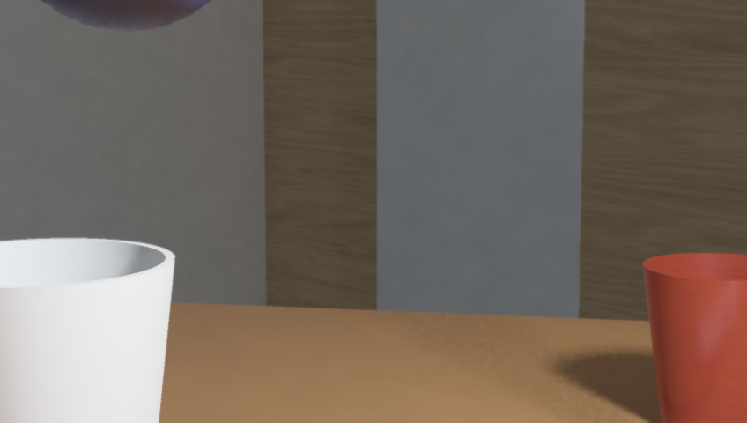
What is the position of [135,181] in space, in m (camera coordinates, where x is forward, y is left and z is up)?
(4.214, 0.687, 0.085)

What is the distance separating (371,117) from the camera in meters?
4.200

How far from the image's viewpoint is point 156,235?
428.8 centimetres

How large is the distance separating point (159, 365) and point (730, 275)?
0.327m

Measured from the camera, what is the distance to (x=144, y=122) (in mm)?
4216

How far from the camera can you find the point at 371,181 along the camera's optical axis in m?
4.228

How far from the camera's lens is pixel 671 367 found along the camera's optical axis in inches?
26.04

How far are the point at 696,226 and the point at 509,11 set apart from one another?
92.0cm

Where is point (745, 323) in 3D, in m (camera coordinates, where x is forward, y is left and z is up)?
(0.642, -0.163, -0.049)

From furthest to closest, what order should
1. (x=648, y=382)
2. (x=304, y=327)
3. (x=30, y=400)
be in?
(x=304, y=327) → (x=648, y=382) → (x=30, y=400)

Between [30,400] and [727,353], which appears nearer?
[30,400]

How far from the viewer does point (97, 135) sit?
410.5cm

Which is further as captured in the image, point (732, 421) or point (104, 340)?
point (732, 421)

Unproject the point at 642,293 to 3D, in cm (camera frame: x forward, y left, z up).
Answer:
(359.5, -66.2, -20.3)

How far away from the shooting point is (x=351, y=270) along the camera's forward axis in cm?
432.6

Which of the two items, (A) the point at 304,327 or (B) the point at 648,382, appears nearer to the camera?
(B) the point at 648,382

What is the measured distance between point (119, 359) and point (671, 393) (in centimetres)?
30.0

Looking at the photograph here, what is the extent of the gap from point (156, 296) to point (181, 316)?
0.451m

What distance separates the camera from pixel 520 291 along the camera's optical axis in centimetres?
289.9

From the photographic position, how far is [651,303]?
2.189 feet

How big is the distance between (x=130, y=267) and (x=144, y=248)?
0.033 ft

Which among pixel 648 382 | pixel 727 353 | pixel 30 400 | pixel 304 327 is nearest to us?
pixel 30 400

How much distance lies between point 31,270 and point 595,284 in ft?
10.658
